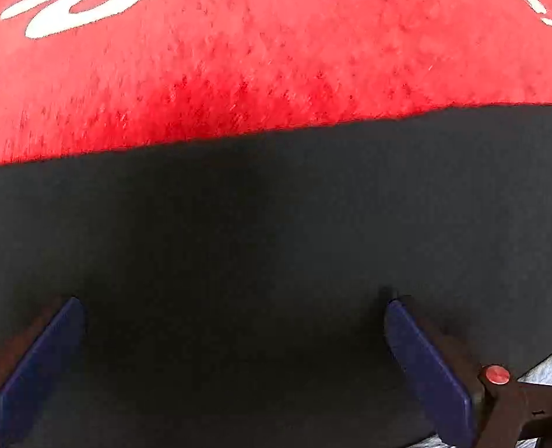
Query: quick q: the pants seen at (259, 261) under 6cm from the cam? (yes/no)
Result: No
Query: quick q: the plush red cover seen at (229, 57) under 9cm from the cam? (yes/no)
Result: No
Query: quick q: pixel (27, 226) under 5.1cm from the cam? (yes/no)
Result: No
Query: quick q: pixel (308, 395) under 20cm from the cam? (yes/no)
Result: Yes
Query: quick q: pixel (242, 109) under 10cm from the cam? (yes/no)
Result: No
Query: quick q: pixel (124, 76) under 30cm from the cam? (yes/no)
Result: Yes
